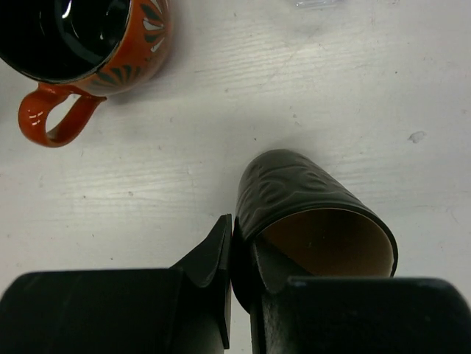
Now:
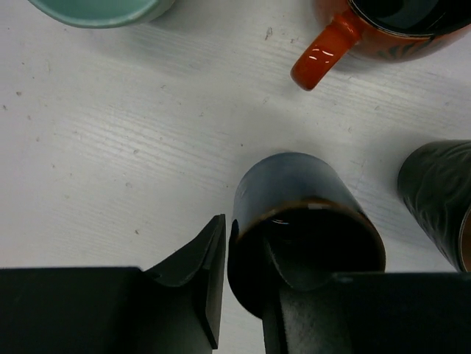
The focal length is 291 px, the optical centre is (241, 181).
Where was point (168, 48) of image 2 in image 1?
out of view
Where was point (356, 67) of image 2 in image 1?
[135, 94]
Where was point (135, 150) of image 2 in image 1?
[6, 235]
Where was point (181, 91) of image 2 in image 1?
[15, 174]
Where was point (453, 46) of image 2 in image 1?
[202, 41]
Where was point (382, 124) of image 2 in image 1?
[183, 131]
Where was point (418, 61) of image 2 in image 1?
[181, 66]
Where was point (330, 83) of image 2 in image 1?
[122, 116]
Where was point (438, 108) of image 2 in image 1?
[222, 97]
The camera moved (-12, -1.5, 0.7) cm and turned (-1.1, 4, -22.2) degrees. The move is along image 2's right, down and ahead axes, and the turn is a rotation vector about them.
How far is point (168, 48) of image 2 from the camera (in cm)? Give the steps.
In image 1: out of view, so can't triangulate
Depth by eye ≈ 17.6 cm
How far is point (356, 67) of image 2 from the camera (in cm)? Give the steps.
In image 1: (135, 94)
Lens distortion: small
Without the rotation = (135, 94) rotated by (1.1, -4, 22.2) degrees = (155, 47)
Disparity in x = 155 - 356 = -201 px
Pixels from centre = 155 - 241 = -86 px
Depth = (focal length * move right - pixels from centre * move ahead) / disparity = (291 * (-12) - (-86) * 0.7) / (-201) = (-3492 - (-60.2)) / (-201) = -3431.8 / (-201) = 17.1 cm
